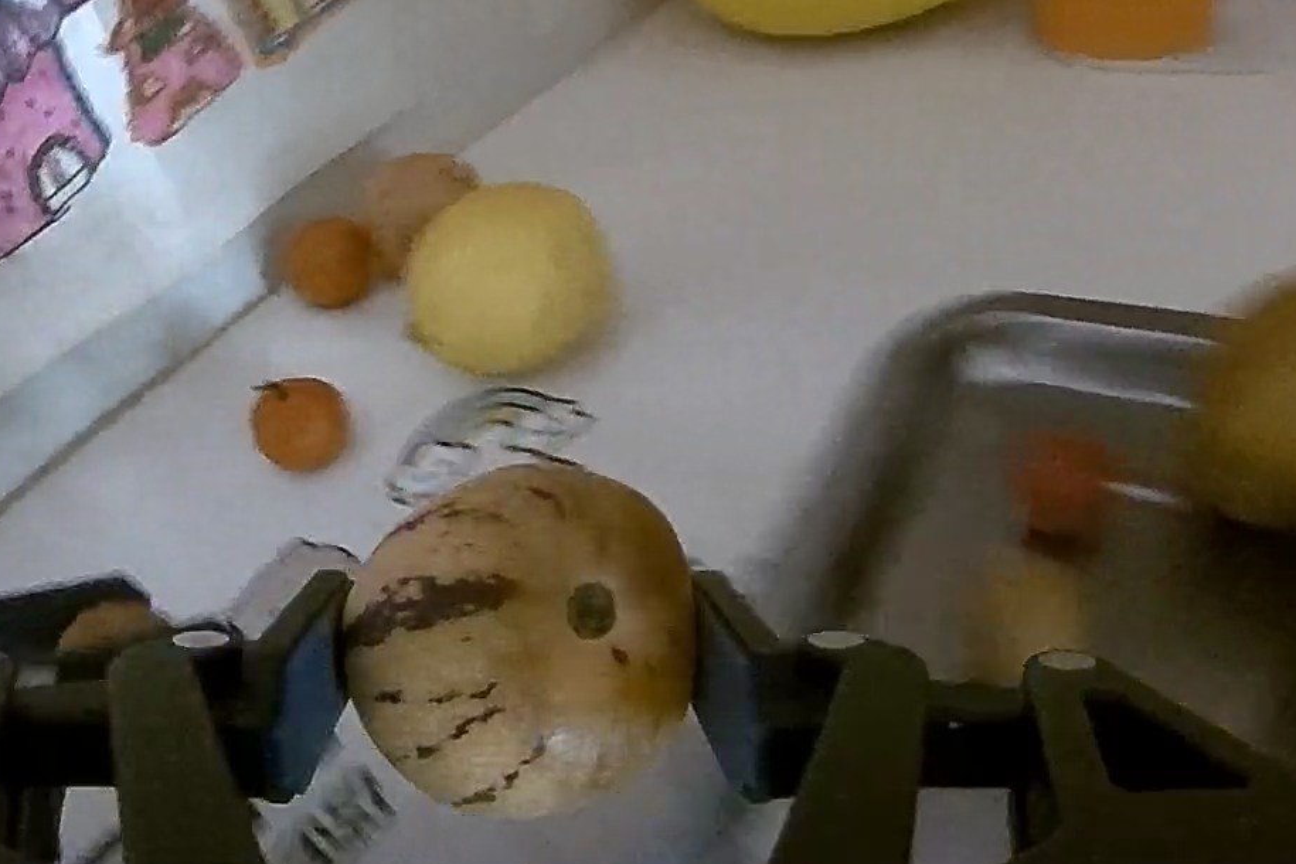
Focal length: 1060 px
<question>would the tan round fruit at x=519, y=640 travel farther from the camera or closer to it on its way to the metal tray at x=1196, y=602?
A. closer B. farther</question>
<answer>B</answer>
<question>Compared to the metal tray at x=1196, y=602, does the tan round fruit at x=519, y=640 lie to the left or the right in this wrist-camera image?
A. right B. left</question>
<answer>B</answer>
<question>The gripper's maximum opening is 0.7 inches. Is the tan round fruit at x=519, y=640 narrow enough to go between the fingers?
A. Yes B. No</question>
<answer>B</answer>
